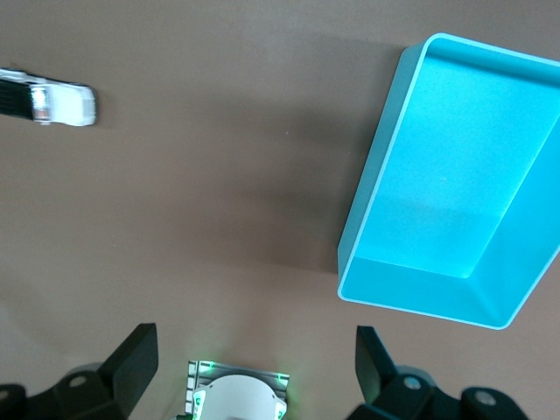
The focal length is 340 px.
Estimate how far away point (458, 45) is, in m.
0.32
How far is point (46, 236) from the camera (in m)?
0.54
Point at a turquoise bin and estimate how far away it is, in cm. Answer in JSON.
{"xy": [451, 232], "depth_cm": 50.6}
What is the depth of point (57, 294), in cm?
59.0
